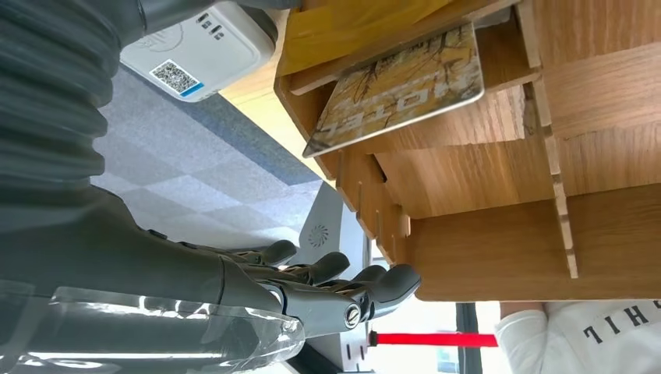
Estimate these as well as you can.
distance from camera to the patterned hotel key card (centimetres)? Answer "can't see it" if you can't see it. roughly 10.2 centimetres
